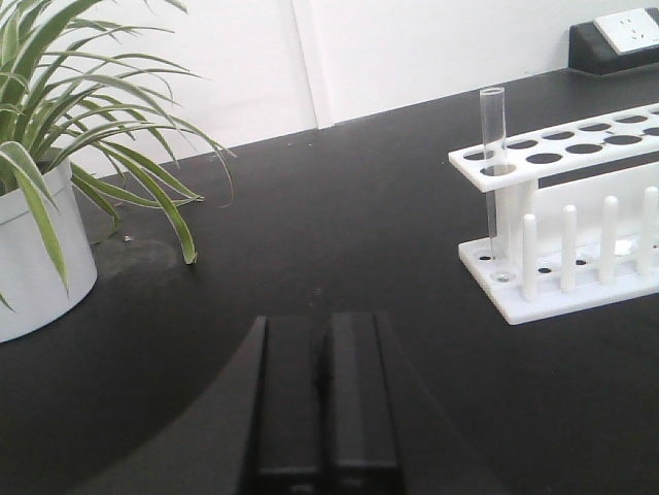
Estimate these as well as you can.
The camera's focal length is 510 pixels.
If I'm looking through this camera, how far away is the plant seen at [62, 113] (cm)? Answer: Roughly 46.5 cm
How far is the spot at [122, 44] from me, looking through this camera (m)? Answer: Roughly 0.770 m
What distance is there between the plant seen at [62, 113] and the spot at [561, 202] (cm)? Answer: Roughly 42.7 cm
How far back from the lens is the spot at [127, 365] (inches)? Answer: Roughly 15.5 in
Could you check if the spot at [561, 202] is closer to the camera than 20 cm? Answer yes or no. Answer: No
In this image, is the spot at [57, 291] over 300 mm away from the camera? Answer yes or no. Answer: Yes
